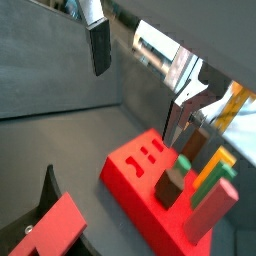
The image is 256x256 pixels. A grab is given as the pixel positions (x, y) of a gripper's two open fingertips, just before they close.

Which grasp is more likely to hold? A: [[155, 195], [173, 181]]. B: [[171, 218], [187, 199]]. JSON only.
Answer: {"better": "A", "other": "slips"}

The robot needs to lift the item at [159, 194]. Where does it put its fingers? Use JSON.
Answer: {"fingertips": [[159, 173], [175, 214]]}

